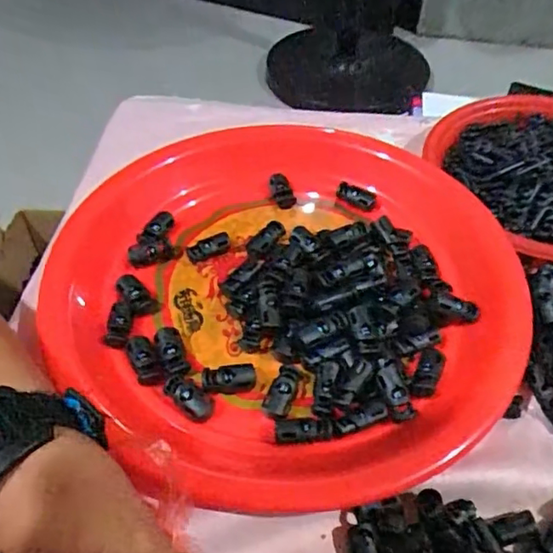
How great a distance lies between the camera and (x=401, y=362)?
297mm

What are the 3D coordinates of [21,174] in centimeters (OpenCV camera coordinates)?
(-39.8, -15.9, 88.5)

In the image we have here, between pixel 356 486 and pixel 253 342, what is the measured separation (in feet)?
0.311

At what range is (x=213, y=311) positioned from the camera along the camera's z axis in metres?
0.323

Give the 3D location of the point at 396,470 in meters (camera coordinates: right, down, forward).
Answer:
(0.052, 0.085, 0.247)

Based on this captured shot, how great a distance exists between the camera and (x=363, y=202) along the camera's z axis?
0.378m

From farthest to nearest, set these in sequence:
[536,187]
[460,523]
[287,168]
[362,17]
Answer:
[362,17] > [287,168] > [536,187] > [460,523]

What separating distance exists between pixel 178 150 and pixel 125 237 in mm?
78

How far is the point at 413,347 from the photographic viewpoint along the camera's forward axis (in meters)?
0.302

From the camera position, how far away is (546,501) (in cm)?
25.4

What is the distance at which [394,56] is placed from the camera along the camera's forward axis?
4.122ft

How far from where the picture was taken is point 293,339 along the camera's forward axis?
297 mm

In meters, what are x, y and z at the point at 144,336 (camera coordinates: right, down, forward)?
(-0.071, 0.032, 0.305)

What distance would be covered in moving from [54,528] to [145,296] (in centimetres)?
15.3

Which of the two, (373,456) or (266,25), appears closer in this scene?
(373,456)

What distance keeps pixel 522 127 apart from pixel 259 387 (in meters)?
0.263

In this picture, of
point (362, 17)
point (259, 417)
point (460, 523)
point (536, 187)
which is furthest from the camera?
point (362, 17)

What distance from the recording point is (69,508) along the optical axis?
0.631 ft

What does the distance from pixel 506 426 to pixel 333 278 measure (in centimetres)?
11.5

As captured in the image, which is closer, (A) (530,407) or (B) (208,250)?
(A) (530,407)

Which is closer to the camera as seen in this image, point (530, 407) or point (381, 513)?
point (381, 513)

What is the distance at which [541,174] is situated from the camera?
36.2 centimetres

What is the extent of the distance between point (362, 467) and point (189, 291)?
0.141m
